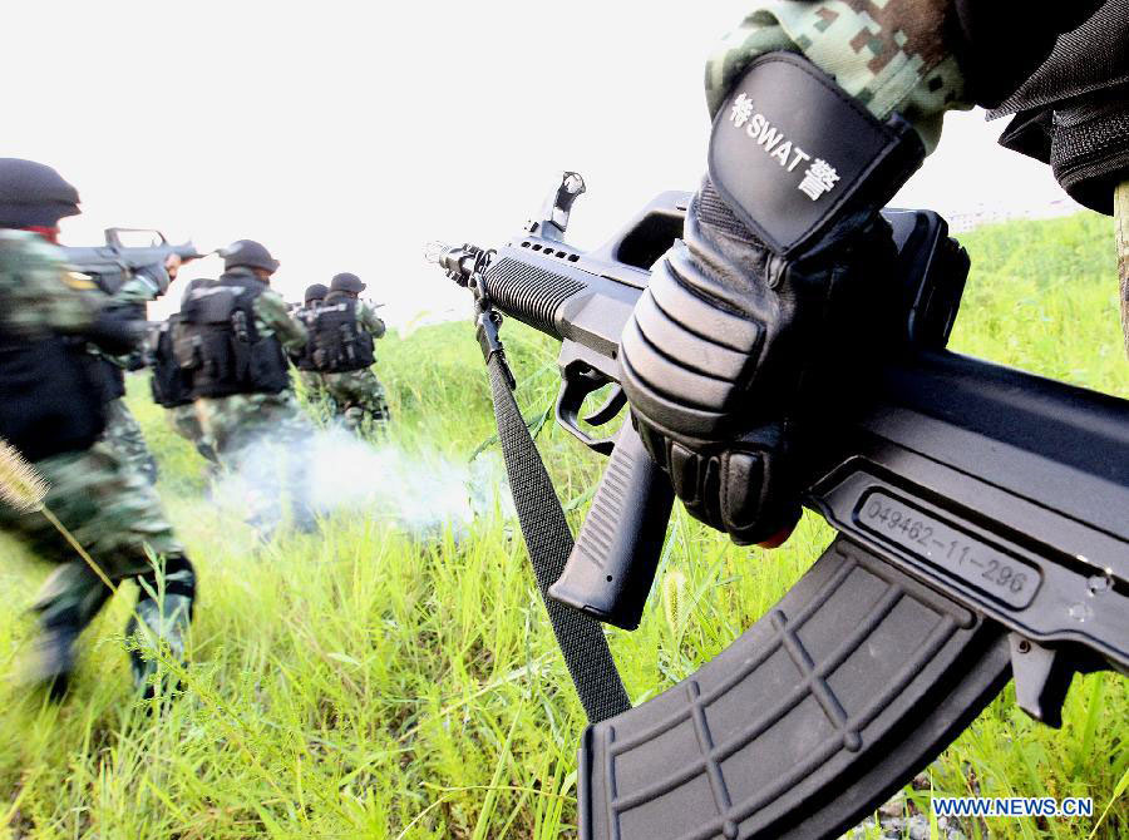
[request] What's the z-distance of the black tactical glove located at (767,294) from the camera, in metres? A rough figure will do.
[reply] Roughly 0.33 m.
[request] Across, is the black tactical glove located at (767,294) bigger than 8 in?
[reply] Nope.
